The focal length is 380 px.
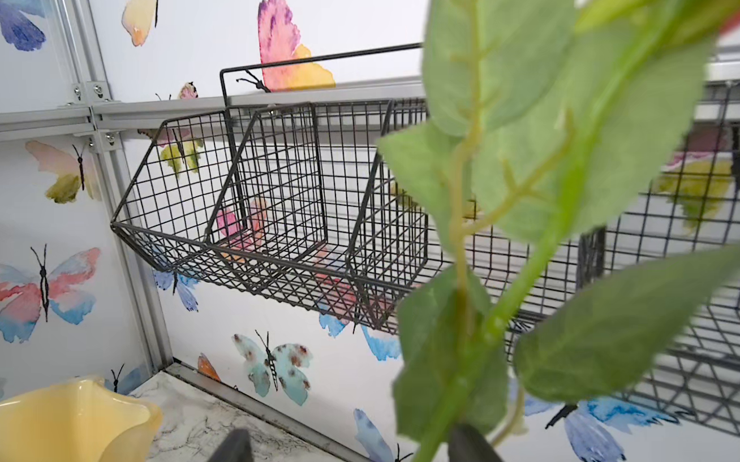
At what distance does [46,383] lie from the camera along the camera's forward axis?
51.1 cm

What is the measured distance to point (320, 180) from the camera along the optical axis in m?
0.386

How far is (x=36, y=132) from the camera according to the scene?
444mm

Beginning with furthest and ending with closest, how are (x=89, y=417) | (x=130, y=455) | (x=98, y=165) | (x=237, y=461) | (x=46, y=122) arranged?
(x=98, y=165), (x=46, y=122), (x=89, y=417), (x=130, y=455), (x=237, y=461)

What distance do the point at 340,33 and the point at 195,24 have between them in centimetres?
19.2

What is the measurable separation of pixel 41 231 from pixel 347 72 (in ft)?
1.547

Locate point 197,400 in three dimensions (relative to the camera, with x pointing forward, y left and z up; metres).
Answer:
(0.546, 0.258, -0.236)

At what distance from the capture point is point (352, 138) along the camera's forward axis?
36.1cm

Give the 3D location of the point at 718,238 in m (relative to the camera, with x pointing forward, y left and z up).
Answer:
(0.275, -0.234, -0.005)

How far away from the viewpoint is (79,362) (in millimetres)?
546

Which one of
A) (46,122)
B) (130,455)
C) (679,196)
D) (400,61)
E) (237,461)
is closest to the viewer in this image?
(237,461)

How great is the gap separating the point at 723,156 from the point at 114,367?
766mm

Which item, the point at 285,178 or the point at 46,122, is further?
the point at 46,122

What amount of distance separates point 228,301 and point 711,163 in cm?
52.2

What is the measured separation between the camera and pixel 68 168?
508mm

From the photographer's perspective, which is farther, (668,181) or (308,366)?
(308,366)

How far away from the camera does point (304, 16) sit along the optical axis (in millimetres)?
364

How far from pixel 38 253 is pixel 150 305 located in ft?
0.574

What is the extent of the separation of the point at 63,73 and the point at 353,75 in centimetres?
42.7

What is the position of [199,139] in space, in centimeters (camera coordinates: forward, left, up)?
(46.6, 21.6, 10.8)

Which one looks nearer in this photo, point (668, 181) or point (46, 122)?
point (668, 181)

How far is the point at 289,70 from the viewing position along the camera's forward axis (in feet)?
1.272

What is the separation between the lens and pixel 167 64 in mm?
458
